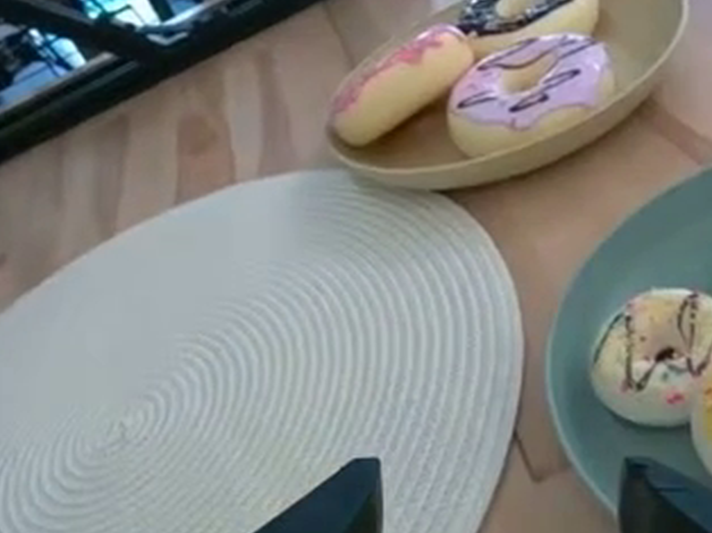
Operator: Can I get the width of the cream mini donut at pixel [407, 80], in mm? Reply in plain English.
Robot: roughly 30 mm
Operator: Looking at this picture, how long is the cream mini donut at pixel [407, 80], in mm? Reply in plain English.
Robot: around 80 mm
